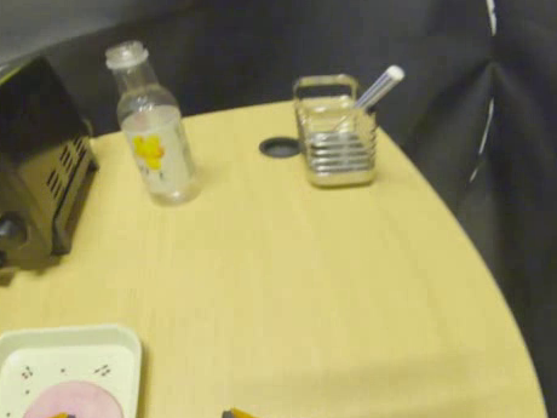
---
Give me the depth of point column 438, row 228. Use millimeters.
Roughly 339mm.

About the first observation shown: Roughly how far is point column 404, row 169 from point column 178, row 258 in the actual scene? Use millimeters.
Approximately 270mm.

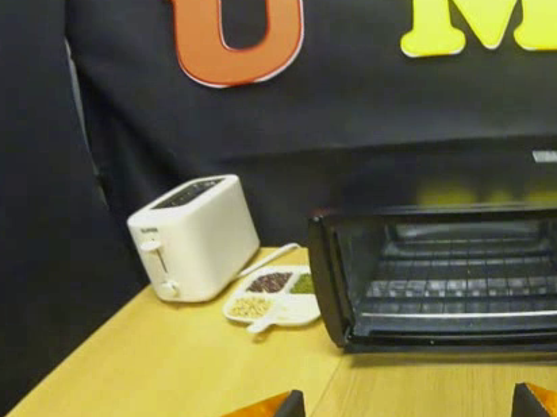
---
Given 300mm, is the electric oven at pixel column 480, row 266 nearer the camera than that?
no

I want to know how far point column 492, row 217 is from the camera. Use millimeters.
Roughly 331mm from the viewpoint.

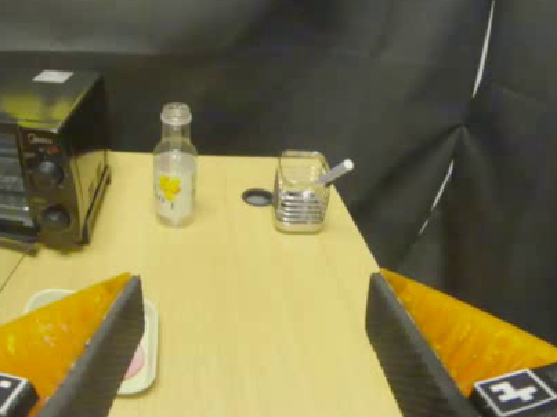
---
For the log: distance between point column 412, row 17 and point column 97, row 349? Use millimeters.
About 882mm apart.

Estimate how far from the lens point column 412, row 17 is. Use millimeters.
Somewhere near 781mm.

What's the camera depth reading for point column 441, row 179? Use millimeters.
Depth: 1010mm.

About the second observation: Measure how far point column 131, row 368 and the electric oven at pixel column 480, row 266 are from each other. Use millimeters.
I'd say 480mm.

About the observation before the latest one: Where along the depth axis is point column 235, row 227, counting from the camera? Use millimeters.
Estimated at 743mm.

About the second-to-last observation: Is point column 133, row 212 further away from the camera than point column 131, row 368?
yes

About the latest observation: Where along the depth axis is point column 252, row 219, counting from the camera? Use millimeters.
I'd estimate 642mm.

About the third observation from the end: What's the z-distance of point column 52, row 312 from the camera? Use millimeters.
Its depth is about 276mm.

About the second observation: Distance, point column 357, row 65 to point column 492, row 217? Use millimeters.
Somewhere around 480mm.

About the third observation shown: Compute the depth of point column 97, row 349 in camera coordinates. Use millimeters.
108mm or so.

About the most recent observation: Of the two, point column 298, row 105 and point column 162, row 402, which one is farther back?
Looks like point column 298, row 105.

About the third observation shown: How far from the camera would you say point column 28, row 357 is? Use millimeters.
96mm, roughly.

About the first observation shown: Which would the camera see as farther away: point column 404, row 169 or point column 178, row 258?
I'd go with point column 404, row 169.

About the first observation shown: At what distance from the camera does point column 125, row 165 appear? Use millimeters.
Close to 480mm.

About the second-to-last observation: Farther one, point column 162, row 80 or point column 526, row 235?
Point column 162, row 80.

